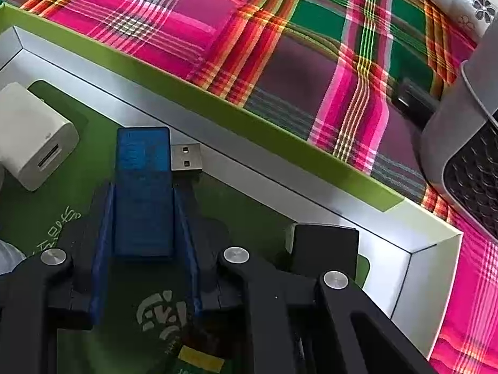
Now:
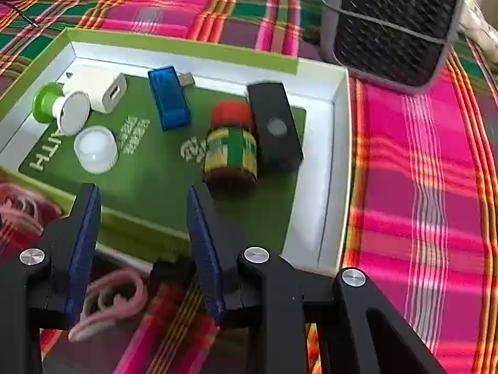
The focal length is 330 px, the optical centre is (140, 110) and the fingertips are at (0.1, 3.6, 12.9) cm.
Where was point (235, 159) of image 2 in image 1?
out of view
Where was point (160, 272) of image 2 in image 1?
out of view
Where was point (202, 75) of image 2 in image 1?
[222, 153]
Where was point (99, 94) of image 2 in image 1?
[21, 158]
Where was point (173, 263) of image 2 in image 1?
out of view
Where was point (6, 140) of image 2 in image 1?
out of view
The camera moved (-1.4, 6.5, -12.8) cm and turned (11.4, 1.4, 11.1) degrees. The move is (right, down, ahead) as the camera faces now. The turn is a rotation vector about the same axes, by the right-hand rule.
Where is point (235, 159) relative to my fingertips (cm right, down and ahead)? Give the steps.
In image 1: out of view, so can't triangulate
Depth by eye ≈ 17.1 cm
Right of the camera ≈ 5.1 cm
Down from the camera ≈ 2.7 cm
Offset = (right, down, depth) − fingertips = (5.1, 2.7, 17.1) − (0.1, 3.6, 12.9) = (5.0, -0.9, 4.2) cm
Between the fingers? no
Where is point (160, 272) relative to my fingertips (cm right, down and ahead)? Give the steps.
In image 1: out of view, so can't triangulate
Depth by eye ≈ 15.1 cm
Right of the camera ≈ 1.0 cm
Down from the camera ≈ 8.1 cm
Offset = (right, down, depth) − fingertips = (1.0, 8.1, 15.1) − (0.1, 3.6, 12.9) = (0.9, 4.5, 2.2) cm
Between the fingers? no
